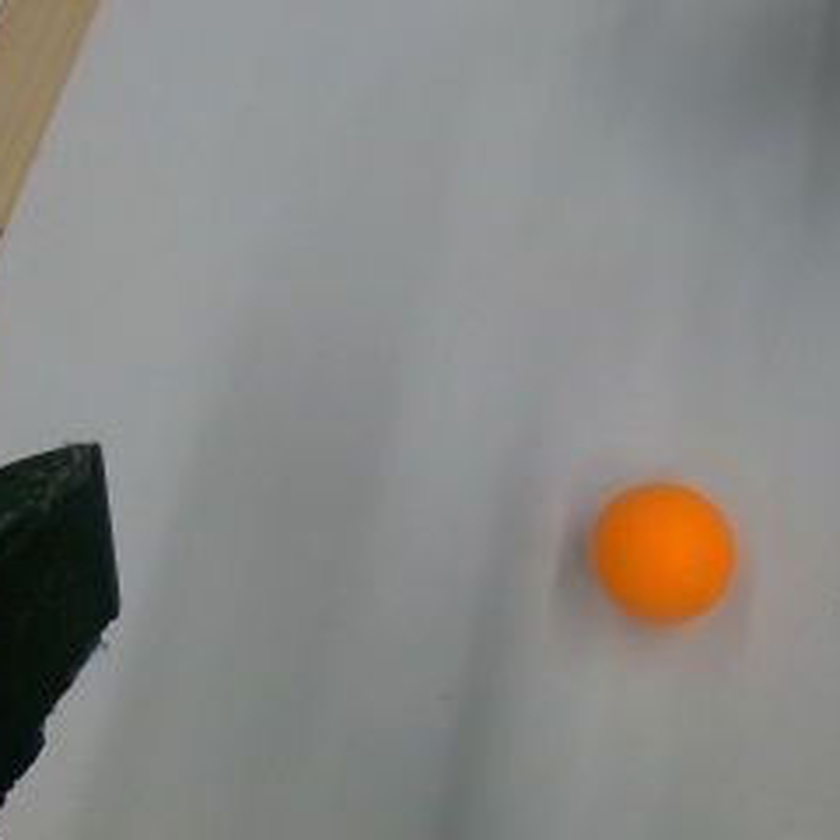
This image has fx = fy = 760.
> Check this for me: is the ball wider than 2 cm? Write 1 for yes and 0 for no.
1
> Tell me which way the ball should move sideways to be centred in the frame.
left
